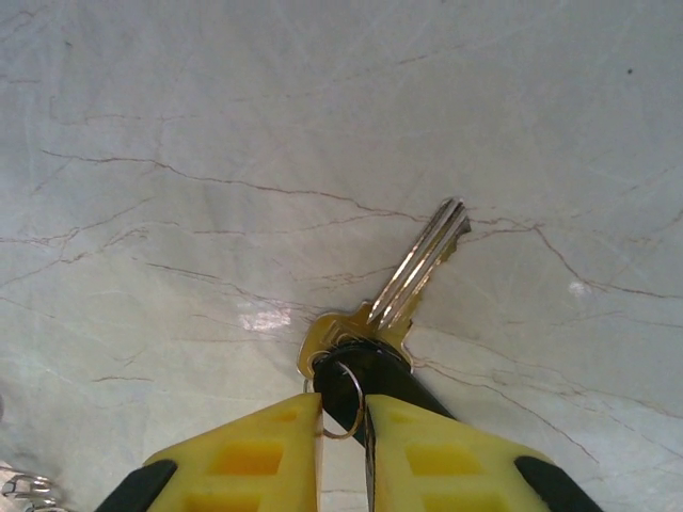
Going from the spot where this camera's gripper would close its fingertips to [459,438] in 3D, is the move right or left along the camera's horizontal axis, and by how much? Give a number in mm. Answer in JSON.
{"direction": "right", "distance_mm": 19}

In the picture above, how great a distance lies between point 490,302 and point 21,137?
108mm

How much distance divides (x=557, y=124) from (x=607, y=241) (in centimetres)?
2.4

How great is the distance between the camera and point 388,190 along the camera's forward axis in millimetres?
81

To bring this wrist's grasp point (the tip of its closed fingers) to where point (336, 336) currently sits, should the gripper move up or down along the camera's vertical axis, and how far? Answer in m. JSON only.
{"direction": "up", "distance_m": 0.017}

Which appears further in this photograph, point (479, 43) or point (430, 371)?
point (430, 371)

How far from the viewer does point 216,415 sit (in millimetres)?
110

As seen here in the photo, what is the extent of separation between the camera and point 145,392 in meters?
0.112

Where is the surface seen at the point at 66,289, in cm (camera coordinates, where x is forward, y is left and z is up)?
(10.5, 6.8, -0.8)

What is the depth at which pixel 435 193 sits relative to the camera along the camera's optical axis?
80mm

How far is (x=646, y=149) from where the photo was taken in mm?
71

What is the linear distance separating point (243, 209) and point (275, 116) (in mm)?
20

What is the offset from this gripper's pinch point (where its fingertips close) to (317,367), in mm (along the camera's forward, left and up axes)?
(2, 6, 10)

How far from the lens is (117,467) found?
0.125 metres

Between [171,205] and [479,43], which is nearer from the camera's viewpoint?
[479,43]

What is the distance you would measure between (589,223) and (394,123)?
40 millimetres

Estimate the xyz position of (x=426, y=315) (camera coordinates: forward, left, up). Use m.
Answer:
(0.089, -0.019, -0.012)

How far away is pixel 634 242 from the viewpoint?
7.6 cm

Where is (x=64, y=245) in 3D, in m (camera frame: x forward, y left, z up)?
(0.100, 0.066, 0.003)

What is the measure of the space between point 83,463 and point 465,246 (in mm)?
130

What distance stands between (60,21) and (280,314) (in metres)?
0.074

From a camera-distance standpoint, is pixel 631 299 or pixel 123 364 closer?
pixel 631 299

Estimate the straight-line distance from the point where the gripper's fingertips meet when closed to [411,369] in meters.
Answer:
0.018

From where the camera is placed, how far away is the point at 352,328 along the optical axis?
0.304 ft

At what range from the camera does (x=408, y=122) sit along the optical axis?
76 millimetres
